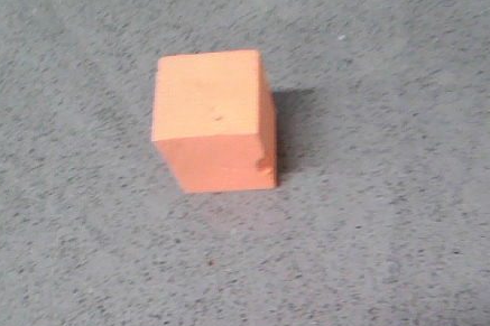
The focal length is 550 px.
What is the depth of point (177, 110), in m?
0.311
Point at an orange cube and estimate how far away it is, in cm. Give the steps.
Position in the image: (213, 111)
Edges: (210, 53), (216, 190)
Span in pixels = sqrt((216 - 210)^2 + (190 - 53)^2) = 137 px
Real span ≈ 8.3 cm
Distance = focal length * real span / span in pixels = 550 * 8.3 / 137 = 33.3 cm
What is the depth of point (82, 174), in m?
0.373
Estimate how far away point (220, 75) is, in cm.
31.9
